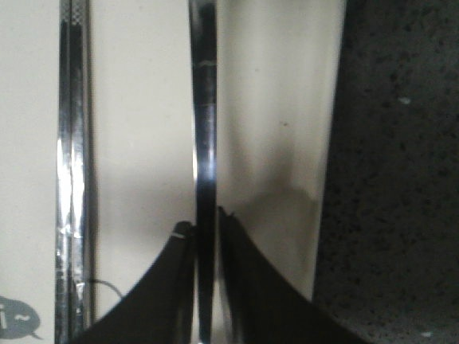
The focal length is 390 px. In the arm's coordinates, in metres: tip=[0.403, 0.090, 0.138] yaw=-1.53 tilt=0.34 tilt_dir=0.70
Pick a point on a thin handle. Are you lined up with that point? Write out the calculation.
Thin handle: pixel (204, 138)
Where the gripper would land: (215, 245)
Error right in the image ≈ -0.003 m
Error up in the image ≈ 0.033 m
Image right, in the arm's axes = (cos(yaw), sin(yaw)) = (cos(-1.53), sin(-1.53)) = (0.041, -0.999)
Image up, in the arm's axes = (-sin(yaw), cos(yaw)) = (0.999, 0.041)
Move = error right * image right + error up * image up = -0.003 * (0.041, -0.999) + 0.033 * (0.999, 0.041) = (0.033, 0.004) m
New position = tip + move = (0.403, 0.090) + (0.033, 0.004) = (0.436, 0.094) m
Distance to move = sqrt(0.033^2 + 0.004^2) = 0.033 m
Lined up (within 0.02 m)? 0.033 >= 0.02, so no
